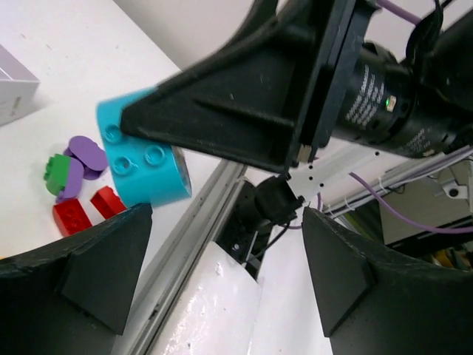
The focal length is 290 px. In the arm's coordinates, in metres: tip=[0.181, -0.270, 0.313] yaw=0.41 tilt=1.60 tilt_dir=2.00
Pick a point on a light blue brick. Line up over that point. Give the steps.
Light blue brick: at (148, 175)
Where the gripper would land: (62, 330)
Gap right in the picture ≈ -0.041 m (measured parallel to the ground, though from here the point appears right of the landing spot)
Gap up in the picture ≈ 0.006 m
Picture right, in the arm's axes = (cos(yaw), sin(yaw)) = (cos(0.41), sin(0.41)) = (0.917, 0.399)
Picture up, in the arm's axes = (-sin(yaw), cos(yaw)) = (-0.399, 0.917)
Move = gap right × picture right + gap up × picture up = -0.041 × (0.917, 0.399) + 0.006 × (-0.399, 0.917) = (-0.040, -0.011) m
New position = tip + move = (0.181, -0.270) + (-0.040, -0.011) = (0.141, -0.281) m
Distance to move = √((-0.040)² + (-0.011)²) = 0.041 m
Lined up already (within 0.02 m)? 0.041 ≥ 0.02, so no
